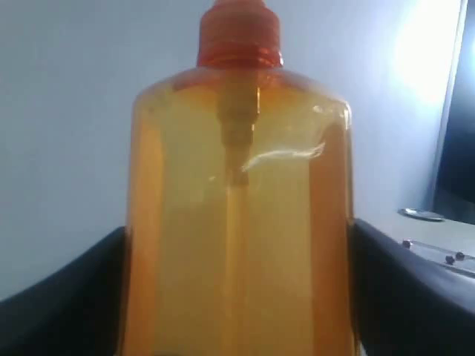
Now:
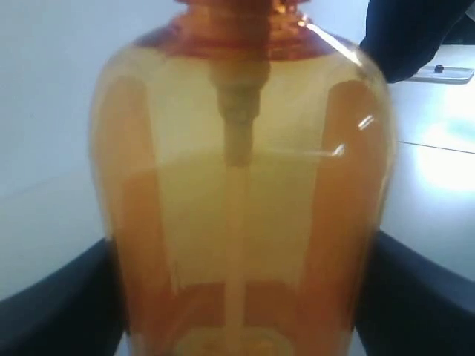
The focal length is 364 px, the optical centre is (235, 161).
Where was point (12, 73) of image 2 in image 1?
[93, 231]
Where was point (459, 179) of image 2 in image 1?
out of view
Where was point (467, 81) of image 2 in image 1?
out of view
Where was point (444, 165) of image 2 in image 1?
out of view
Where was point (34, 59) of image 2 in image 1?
[112, 221]
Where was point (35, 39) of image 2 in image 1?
[118, 206]
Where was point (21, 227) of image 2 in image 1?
out of view
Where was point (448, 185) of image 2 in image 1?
out of view
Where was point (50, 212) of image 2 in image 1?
out of view
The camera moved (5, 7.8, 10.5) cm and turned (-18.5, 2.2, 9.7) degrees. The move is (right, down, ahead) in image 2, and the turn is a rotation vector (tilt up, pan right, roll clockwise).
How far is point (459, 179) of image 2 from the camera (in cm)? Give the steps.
Match in image 1: out of view, so can't triangulate
Depth by eye: about 47.1 cm
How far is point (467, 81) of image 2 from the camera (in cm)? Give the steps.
Match in image 1: out of view, so can't triangulate
Depth by eye: about 91.8 cm
